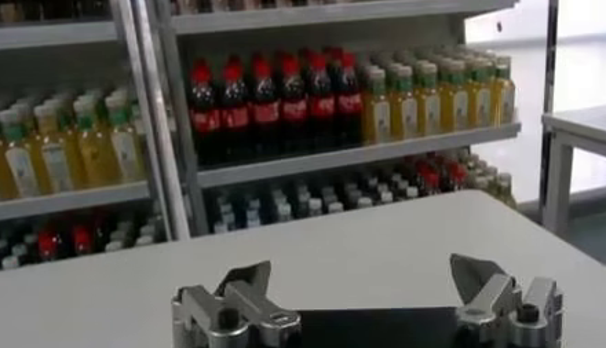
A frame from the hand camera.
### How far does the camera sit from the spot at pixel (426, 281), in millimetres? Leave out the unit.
452

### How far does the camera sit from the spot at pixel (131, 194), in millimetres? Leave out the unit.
1106

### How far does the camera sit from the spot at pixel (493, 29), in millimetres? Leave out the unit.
1643

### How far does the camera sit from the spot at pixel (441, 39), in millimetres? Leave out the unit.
1536

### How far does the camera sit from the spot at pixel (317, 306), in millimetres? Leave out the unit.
437

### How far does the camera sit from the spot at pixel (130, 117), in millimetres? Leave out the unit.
1102

